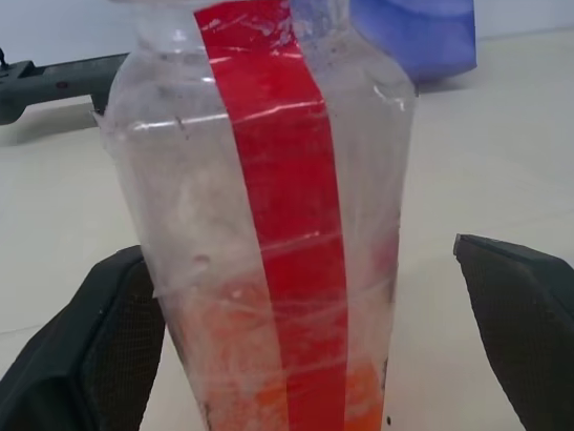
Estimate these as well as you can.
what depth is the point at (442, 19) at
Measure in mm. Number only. 395
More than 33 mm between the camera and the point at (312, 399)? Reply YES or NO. YES
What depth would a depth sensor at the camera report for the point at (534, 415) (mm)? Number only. 72
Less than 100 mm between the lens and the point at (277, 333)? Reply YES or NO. YES
